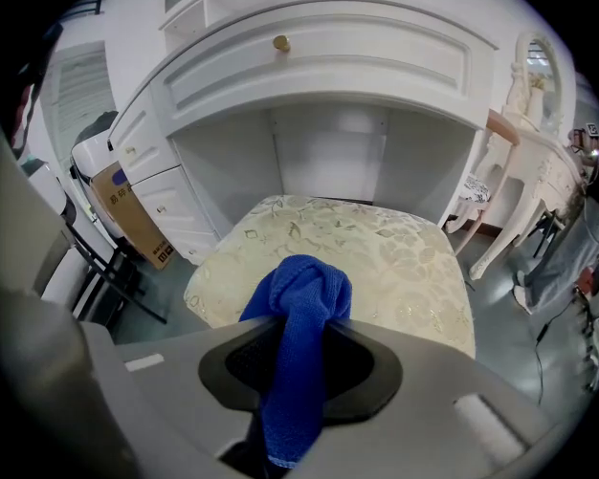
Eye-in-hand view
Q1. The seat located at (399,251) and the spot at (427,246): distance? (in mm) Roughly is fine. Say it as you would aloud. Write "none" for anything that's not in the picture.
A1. forty-five millimetres

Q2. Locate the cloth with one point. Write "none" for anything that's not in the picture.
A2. (300,309)

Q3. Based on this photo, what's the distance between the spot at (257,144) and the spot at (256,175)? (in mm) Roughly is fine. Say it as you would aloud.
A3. one hundred thirty-six millimetres

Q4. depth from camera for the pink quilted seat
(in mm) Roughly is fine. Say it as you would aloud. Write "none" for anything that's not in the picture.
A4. none

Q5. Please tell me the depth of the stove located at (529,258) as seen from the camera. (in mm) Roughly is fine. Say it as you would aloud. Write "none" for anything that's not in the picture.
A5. none

